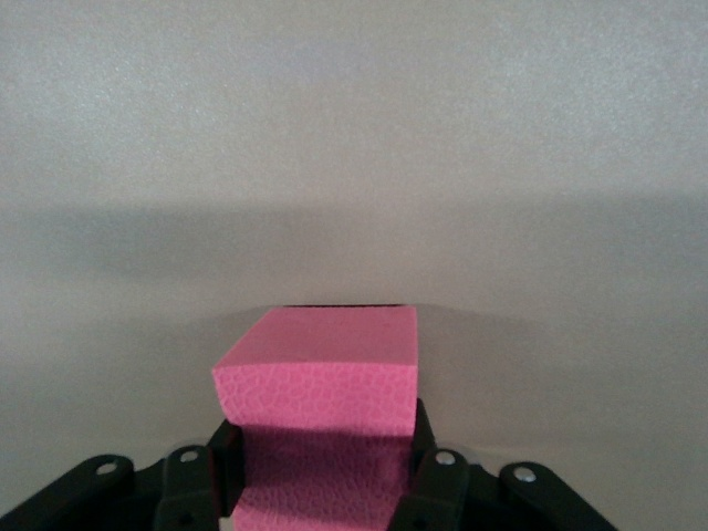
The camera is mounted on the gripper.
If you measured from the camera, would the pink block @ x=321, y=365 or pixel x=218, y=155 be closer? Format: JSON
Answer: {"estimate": "pink block @ x=321, y=365"}
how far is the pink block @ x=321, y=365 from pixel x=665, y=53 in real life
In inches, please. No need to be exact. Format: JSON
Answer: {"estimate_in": 6}
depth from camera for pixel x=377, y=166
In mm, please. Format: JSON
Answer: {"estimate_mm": 170}
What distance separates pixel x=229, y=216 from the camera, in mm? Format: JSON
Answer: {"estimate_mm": 180}
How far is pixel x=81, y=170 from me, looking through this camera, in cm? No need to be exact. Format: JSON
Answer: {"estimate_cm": 18}
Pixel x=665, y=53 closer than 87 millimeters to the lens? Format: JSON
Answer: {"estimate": false}
